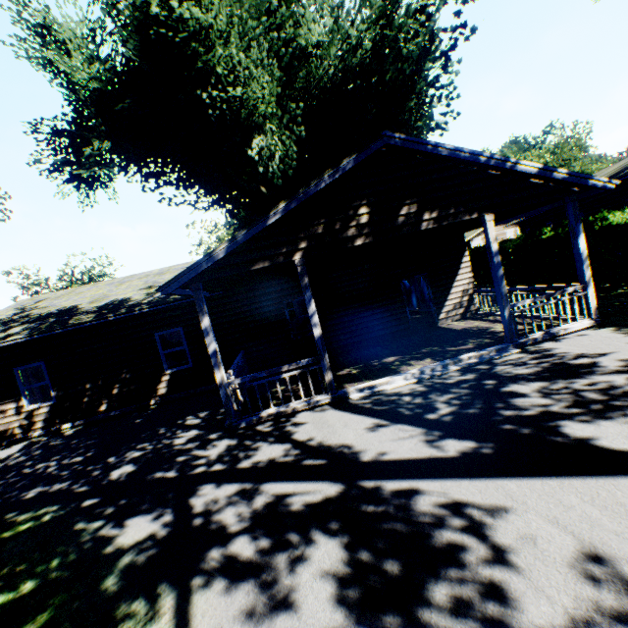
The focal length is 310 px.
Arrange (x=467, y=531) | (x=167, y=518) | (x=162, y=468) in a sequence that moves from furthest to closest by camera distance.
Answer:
(x=162, y=468)
(x=167, y=518)
(x=467, y=531)

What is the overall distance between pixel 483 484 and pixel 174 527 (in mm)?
4232

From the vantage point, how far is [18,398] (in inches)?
450

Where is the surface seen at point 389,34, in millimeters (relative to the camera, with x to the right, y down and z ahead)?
(3709, -13794, 15516)

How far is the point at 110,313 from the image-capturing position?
10.7 meters

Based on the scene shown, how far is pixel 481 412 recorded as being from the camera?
5547 mm

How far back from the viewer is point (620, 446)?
12.8ft

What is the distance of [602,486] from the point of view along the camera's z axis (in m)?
3.39

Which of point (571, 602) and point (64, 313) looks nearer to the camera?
point (571, 602)

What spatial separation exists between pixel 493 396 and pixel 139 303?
11.1 m

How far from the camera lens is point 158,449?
750cm

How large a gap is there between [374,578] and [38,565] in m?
4.73

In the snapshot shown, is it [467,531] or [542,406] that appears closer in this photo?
[467,531]

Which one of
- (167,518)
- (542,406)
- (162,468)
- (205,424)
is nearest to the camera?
(167,518)

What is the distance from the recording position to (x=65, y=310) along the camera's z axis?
484 inches

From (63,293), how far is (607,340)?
20842 mm

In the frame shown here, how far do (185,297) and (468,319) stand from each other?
11012mm

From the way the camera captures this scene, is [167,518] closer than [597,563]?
No

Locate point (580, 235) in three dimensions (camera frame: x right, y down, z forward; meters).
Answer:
(7.15, -2.12, 8.42)

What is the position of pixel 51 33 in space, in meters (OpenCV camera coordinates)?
(-16.77, -17.90, 20.06)

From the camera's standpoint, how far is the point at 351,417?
21.8 feet

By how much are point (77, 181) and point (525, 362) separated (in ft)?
82.5

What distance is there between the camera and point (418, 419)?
231 inches
